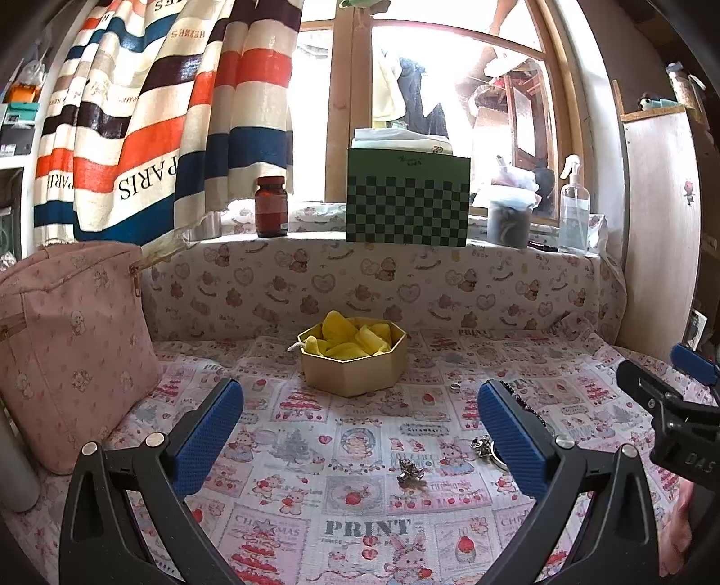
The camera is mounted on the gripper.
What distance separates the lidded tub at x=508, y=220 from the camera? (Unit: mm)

409mm.

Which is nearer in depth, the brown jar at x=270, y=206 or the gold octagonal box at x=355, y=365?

The gold octagonal box.

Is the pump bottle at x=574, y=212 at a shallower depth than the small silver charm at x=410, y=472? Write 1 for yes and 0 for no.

0

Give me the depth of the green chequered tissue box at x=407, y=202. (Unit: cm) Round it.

36cm.

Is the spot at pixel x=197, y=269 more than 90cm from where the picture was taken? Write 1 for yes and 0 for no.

0

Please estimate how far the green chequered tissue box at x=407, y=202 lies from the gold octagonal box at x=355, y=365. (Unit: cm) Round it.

23cm.

